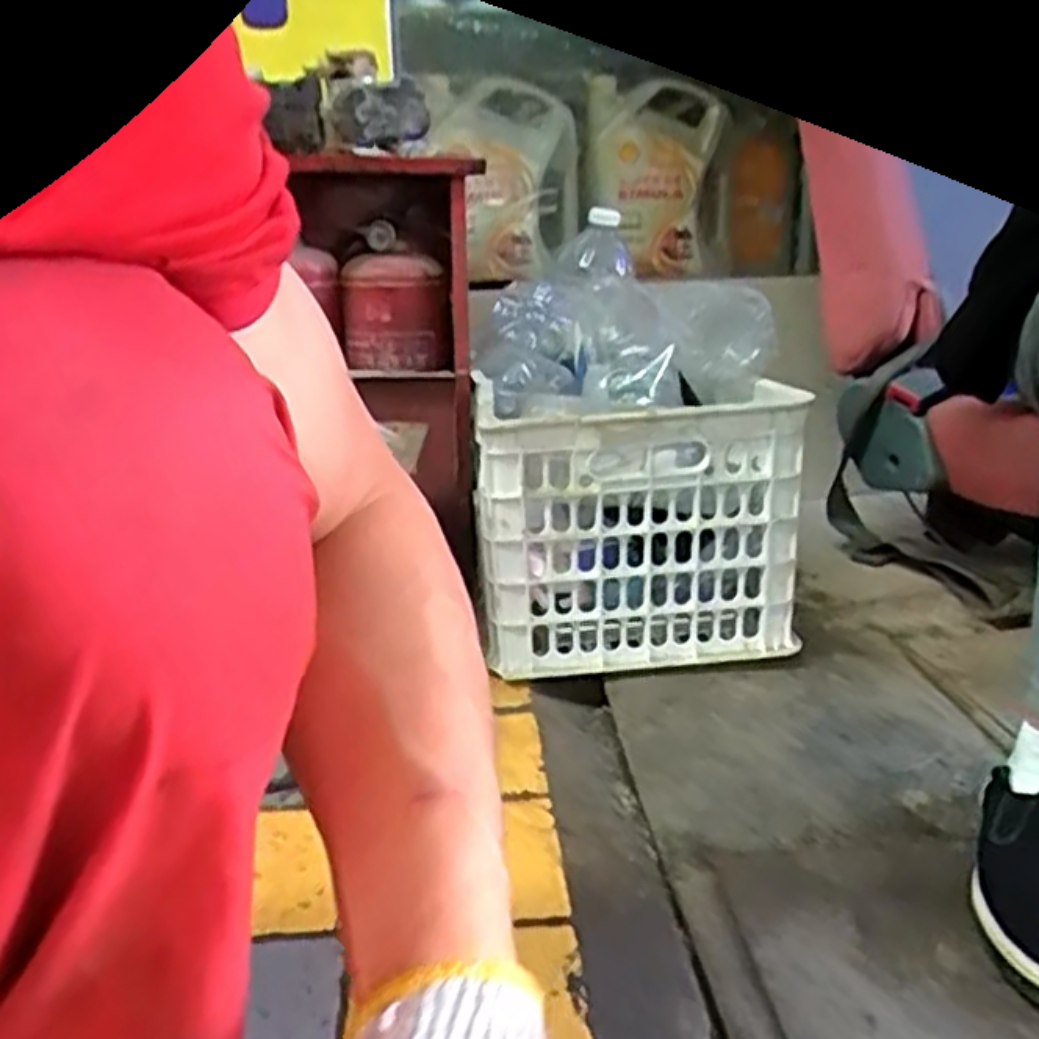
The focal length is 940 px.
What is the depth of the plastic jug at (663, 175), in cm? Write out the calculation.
Edges: (656, 78), (656, 276)
Actual size ≈ 28.3 cm
Apparent size = 276 - 78 = 198 px
Distance = focal length · actual size / apparent size = 940 · 28.3 / 198 = 134.4 cm
